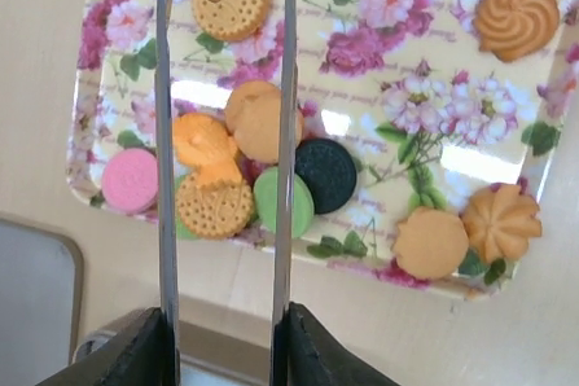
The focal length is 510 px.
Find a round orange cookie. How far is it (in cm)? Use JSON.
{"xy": [430, 248], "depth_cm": 28.9}
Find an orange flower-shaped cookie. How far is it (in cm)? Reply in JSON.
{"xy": [499, 220], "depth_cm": 27.3}
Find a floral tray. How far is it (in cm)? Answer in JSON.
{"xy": [439, 121], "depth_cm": 29.1}
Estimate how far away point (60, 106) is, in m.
0.37
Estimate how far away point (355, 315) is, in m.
0.33
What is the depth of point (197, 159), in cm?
31.1
